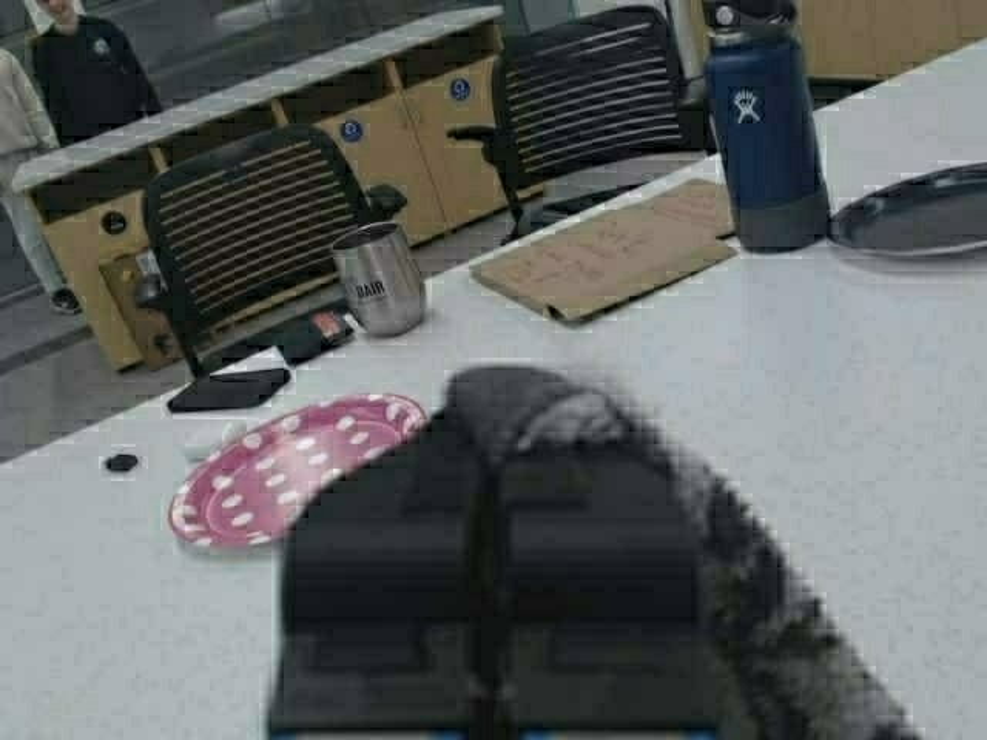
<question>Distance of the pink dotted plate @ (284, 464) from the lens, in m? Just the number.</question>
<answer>0.80</answer>
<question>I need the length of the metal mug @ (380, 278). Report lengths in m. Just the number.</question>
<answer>0.12</answer>
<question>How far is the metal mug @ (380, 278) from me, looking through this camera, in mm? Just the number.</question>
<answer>949</answer>
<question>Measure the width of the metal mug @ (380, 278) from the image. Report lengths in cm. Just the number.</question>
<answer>8</answer>
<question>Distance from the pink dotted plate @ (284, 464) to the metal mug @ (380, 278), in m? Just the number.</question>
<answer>0.23</answer>
